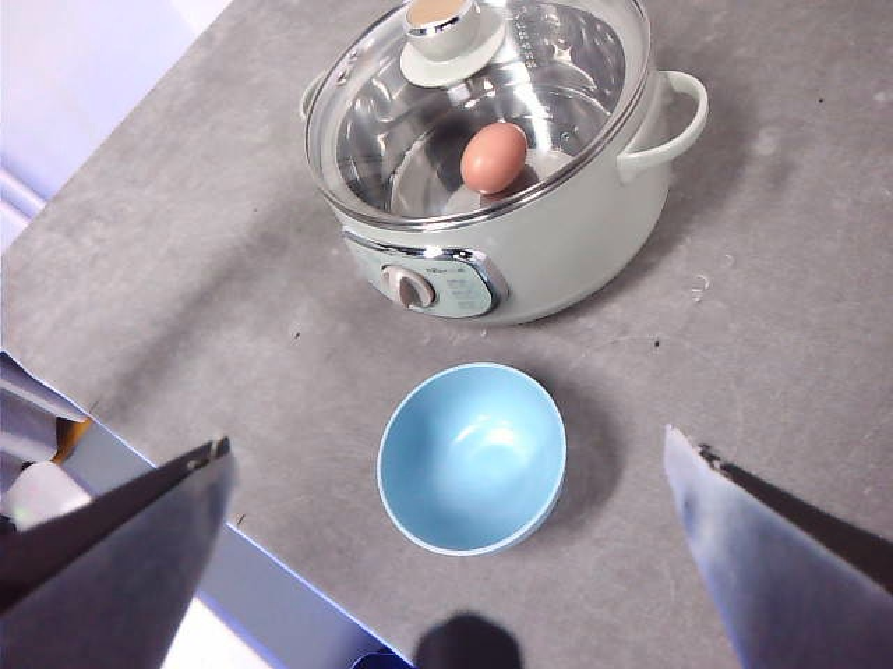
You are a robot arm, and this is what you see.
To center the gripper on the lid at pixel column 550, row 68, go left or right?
Right, judging by the image.
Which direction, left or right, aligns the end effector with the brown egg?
Right, no doubt.
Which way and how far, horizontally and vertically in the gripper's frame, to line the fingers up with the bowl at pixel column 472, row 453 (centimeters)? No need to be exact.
It's 1 cm to the right and 16 cm down in the gripper's frame.
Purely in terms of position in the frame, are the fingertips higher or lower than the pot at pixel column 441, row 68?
In the frame, the fingertips appear lower than the pot at pixel column 441, row 68.
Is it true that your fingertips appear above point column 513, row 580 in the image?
Yes.
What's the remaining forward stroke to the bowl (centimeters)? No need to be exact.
25 cm from the fingertips.
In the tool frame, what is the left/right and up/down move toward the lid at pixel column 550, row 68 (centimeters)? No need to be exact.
To line the gripper up with the lid at pixel column 550, row 68 in its own frame, it should move 7 cm to the right and 9 cm up.
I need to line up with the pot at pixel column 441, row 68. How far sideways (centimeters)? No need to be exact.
1 cm to the left, roughly.
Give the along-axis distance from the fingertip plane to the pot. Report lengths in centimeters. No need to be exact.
Something like 31 cm.
